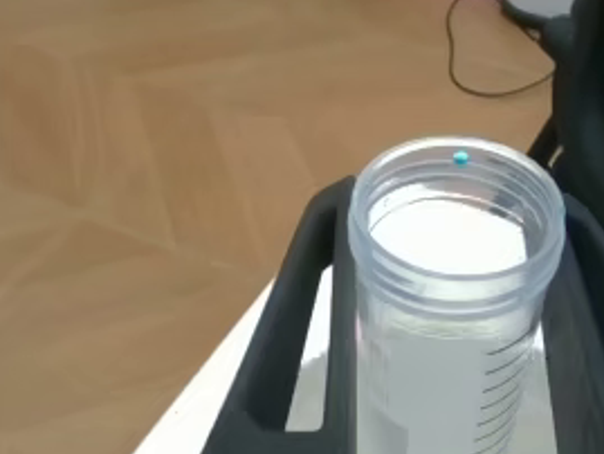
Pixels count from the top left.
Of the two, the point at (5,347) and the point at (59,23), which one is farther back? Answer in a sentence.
The more distant is the point at (59,23).
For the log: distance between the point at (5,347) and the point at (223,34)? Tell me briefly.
Roughly 0.91 m in a straight line.
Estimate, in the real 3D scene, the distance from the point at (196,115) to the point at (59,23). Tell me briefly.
Approximately 0.52 m.
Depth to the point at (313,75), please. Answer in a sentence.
The depth is 1.62 m.
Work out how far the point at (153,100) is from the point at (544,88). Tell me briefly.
0.84 m
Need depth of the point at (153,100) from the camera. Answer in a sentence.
Its depth is about 1.58 m.
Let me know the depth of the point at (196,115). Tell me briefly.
Somewhere near 1.54 m.
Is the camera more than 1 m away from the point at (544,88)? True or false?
True
